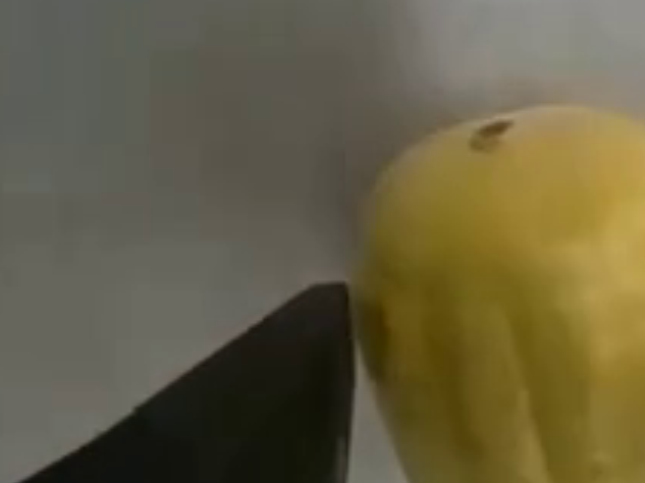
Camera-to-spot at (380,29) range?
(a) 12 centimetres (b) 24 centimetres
(a) 12 centimetres

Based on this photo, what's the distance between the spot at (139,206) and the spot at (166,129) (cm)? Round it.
1 centimetre

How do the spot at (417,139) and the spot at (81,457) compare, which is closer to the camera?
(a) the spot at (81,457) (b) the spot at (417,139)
(a) the spot at (81,457)

